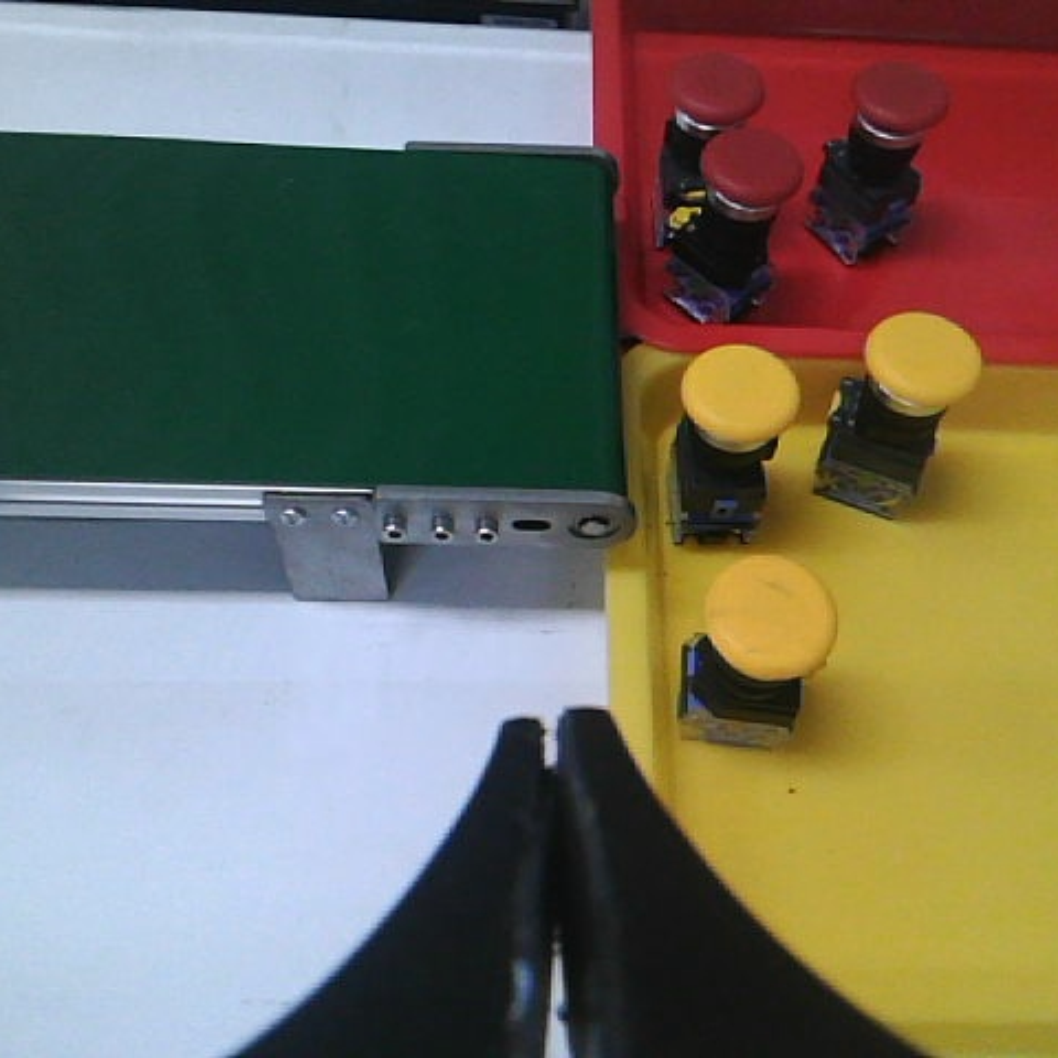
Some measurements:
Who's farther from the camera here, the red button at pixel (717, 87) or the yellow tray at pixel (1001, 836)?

The red button

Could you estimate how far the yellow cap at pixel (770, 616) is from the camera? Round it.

12 inches

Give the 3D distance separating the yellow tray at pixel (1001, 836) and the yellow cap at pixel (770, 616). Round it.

5 inches

